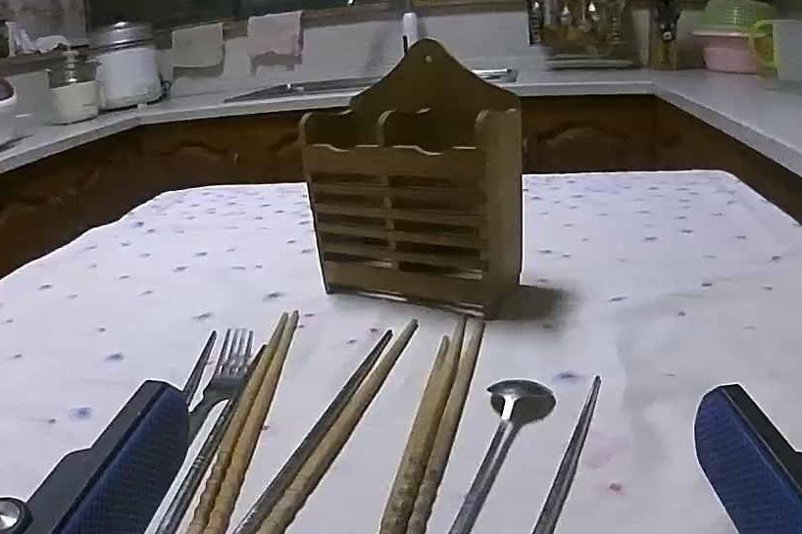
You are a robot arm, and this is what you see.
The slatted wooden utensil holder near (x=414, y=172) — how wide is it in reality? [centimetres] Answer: 15.4 centimetres
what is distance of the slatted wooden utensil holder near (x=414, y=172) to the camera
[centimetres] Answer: 39.3 centimetres
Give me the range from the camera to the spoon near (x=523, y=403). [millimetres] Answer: 301 millimetres
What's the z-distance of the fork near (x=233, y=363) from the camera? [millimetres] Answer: 356 millimetres
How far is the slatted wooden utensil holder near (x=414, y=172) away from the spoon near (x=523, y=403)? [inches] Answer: 6.5 inches
